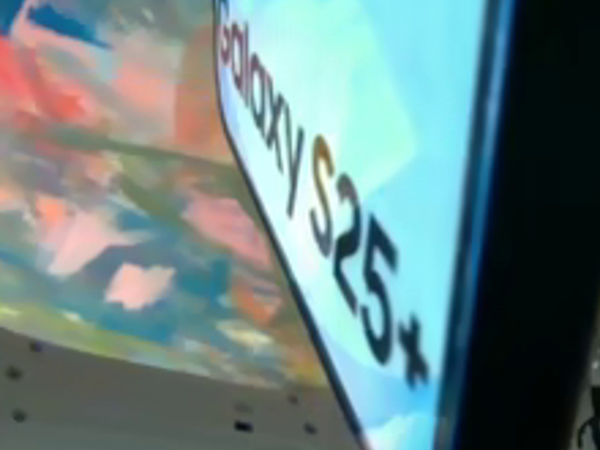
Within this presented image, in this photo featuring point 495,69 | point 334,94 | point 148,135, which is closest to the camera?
point 495,69

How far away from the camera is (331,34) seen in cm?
5.7

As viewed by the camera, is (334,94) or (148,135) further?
(148,135)

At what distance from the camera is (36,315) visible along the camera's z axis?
1466 mm

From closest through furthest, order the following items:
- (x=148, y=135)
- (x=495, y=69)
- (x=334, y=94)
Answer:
1. (x=495, y=69)
2. (x=334, y=94)
3. (x=148, y=135)

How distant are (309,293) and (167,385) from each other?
312 mm

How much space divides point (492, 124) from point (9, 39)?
1.01m

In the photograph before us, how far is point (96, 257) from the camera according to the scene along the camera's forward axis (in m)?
1.33

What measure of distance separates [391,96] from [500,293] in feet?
0.04

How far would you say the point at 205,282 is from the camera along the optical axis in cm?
137.5

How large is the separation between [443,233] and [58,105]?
3.501 feet

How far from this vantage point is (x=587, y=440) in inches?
18.68

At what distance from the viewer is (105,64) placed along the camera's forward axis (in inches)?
39.36

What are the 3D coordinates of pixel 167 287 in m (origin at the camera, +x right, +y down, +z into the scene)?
(-0.199, 0.096, 1.386)

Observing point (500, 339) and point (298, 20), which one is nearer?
point (500, 339)

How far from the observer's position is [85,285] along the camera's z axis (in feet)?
4.57

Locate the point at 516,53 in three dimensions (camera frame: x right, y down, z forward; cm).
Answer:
(0.9, -0.7, 3.4)

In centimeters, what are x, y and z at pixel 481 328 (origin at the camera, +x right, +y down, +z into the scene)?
(0.8, 0.5, 4.0)

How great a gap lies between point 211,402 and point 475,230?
1.121ft

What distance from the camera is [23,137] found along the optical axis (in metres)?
1.11

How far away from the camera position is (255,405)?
376 mm
